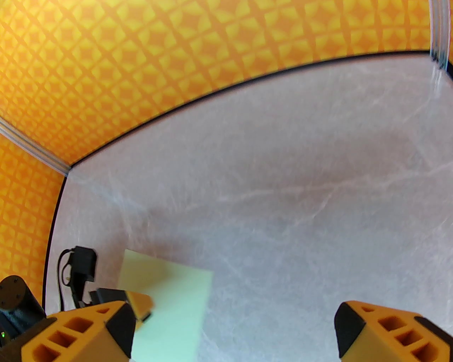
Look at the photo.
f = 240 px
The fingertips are 18.8 centimetres off the table.
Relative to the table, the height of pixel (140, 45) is 17.8 centimetres.
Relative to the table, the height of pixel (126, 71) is 14.4 centimetres.
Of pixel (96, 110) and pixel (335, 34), pixel (96, 110) is higher.
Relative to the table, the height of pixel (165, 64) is 10.8 centimetres.
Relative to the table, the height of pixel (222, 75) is 2.6 centimetres.
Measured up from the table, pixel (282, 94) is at 0.0 centimetres.
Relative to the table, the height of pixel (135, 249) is 0.0 centimetres.
